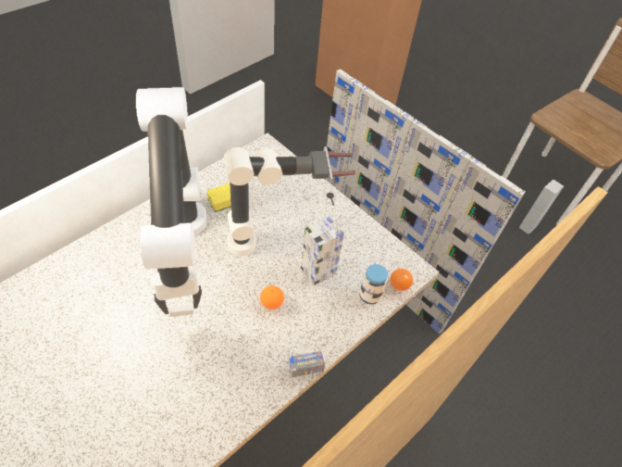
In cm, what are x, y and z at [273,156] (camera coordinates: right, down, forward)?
(-9.7, -20.0, 133.2)

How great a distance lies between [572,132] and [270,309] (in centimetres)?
192.5

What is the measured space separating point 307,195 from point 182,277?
0.635m

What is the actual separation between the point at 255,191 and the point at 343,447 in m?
1.097

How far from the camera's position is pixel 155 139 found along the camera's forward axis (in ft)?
3.734

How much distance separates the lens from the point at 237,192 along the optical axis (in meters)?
1.331

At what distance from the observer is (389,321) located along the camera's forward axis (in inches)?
93.82

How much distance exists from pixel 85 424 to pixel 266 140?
1081 mm

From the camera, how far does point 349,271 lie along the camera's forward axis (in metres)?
1.523

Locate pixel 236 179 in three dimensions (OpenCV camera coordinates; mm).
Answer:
(-185, -135, 1275)

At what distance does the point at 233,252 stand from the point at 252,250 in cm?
5.5

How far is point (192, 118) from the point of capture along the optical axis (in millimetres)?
1602

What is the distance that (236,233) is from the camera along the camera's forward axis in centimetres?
144.4

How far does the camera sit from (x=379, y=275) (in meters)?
1.380

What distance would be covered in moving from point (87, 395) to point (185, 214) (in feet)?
1.821

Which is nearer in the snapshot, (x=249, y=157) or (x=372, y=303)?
(x=249, y=157)

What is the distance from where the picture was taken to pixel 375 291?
4.594 feet

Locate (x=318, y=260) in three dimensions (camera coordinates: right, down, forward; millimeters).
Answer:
(20, 73, 1385)

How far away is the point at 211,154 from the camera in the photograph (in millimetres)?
1767
